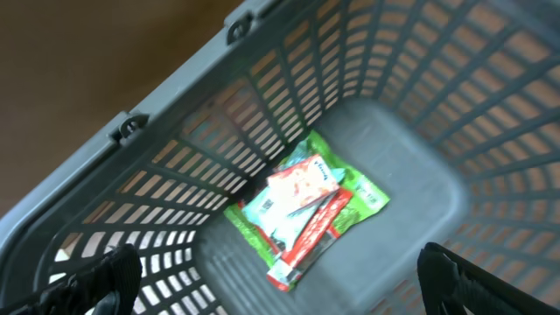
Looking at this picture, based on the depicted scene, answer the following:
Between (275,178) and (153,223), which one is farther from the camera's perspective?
(275,178)

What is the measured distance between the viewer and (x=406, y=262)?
36.7cm

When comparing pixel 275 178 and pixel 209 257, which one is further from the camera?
pixel 209 257

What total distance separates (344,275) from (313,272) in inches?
1.61

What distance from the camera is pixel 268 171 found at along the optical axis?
1.364 ft

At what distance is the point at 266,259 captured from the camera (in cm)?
39.8

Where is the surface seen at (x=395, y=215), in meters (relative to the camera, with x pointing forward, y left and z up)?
(0.385, -0.156, -0.078)

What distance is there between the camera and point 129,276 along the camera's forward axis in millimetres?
89

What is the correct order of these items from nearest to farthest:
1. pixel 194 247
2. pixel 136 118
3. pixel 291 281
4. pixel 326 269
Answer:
pixel 136 118, pixel 291 281, pixel 326 269, pixel 194 247

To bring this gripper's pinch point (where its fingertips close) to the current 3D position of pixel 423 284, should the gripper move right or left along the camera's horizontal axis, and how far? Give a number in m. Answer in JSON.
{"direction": "right", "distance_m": 0.047}

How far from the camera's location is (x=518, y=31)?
7.98 inches

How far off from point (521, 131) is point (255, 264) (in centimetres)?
34.4

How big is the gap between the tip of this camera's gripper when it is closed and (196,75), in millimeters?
138

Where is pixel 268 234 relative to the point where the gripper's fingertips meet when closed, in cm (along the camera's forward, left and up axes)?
(27.9, 1.6, -6.8)

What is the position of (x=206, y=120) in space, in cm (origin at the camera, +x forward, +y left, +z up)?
(23.1, 6.1, 3.1)

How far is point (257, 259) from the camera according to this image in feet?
1.33

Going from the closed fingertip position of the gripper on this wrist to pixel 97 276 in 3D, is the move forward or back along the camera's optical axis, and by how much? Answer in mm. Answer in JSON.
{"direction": "back", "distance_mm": 21}

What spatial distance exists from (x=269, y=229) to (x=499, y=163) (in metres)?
0.27

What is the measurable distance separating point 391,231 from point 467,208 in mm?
97

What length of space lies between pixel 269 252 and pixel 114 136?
0.881ft

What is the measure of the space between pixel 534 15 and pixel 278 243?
327mm

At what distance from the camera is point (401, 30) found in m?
0.28

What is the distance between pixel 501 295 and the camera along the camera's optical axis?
0.201ft

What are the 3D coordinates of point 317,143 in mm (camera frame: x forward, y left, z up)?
(417, -53, 21)

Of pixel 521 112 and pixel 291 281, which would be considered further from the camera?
pixel 291 281

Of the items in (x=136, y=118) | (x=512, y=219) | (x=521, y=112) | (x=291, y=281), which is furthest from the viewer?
(x=291, y=281)

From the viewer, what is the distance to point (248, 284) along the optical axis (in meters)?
0.40
